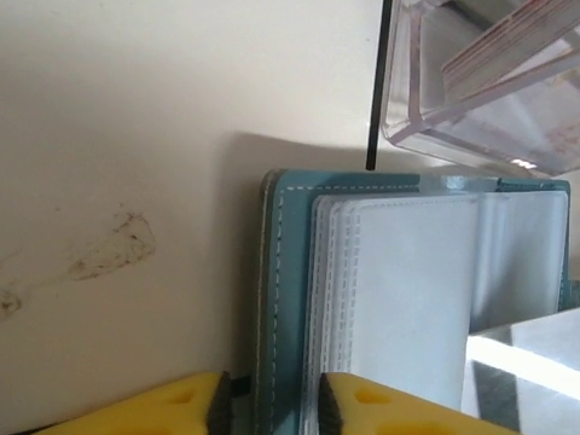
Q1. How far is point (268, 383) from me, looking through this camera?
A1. Roughly 9.0 cm.

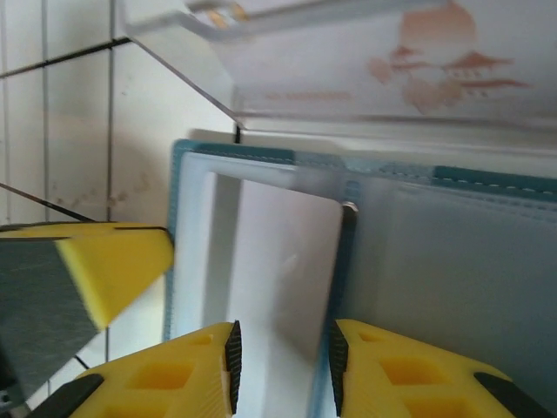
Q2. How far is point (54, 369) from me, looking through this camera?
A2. Roughly 12.0 cm.

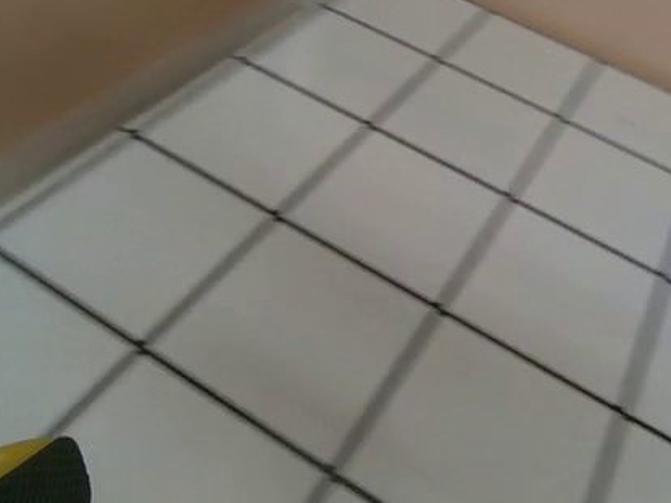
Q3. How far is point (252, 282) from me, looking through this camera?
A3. Roughly 31.7 cm.

